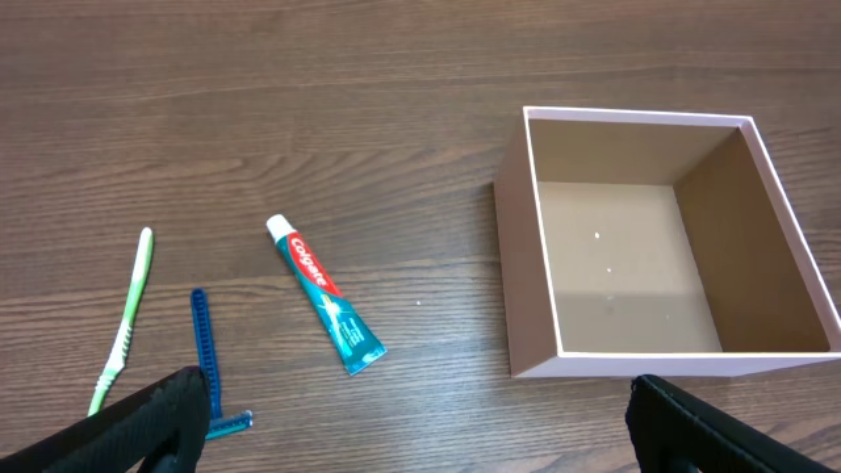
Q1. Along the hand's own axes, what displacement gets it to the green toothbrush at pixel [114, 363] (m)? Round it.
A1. left 0.23 metres / down 0.15 metres / forward 0.17 metres

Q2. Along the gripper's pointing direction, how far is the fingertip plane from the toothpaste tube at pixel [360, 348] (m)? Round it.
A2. 0.18 metres

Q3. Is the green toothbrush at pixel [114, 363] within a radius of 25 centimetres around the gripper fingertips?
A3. no

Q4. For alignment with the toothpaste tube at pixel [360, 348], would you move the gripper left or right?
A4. left

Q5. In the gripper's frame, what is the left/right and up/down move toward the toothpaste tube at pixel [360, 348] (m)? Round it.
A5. left 0.05 metres / down 0.15 metres

